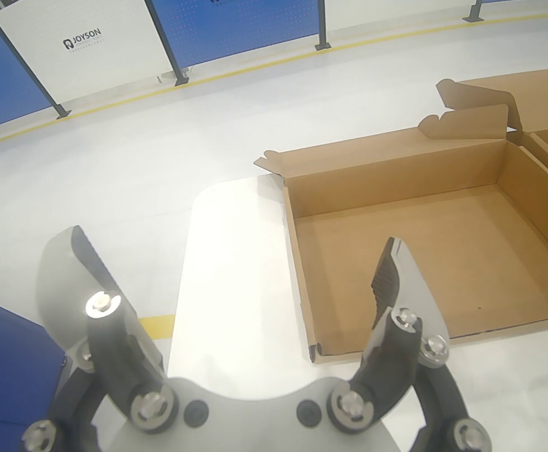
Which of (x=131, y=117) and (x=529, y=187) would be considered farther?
(x=131, y=117)

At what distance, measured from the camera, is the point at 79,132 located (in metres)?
2.60

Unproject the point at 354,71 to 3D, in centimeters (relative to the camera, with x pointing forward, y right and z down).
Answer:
(230.3, 69.0, -133.3)

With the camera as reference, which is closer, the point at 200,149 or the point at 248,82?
the point at 200,149

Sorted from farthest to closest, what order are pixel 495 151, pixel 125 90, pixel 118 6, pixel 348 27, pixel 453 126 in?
pixel 125 90, pixel 348 27, pixel 118 6, pixel 453 126, pixel 495 151

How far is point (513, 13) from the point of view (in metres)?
2.57

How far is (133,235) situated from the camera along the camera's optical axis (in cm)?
152.8

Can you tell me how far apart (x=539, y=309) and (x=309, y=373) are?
25.4 cm

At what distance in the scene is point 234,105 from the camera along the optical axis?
7.601 feet

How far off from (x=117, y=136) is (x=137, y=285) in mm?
1724

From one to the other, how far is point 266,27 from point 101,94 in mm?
2070

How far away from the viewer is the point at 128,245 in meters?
1.48

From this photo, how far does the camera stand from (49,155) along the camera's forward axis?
2414 millimetres

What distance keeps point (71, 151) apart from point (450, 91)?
295.9 centimetres

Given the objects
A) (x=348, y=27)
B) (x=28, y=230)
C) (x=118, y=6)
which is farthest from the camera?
(x=348, y=27)

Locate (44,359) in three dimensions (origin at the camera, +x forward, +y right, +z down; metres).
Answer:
(0.943, -0.900, 0.526)

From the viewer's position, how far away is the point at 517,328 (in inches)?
10.11

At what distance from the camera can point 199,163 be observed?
1.85 m

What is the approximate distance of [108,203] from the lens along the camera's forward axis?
1762mm

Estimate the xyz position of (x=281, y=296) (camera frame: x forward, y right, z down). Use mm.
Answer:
(343, 10, 91)

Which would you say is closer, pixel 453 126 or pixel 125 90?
pixel 453 126

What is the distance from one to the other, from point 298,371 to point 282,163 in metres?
0.31

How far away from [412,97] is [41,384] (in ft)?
8.49
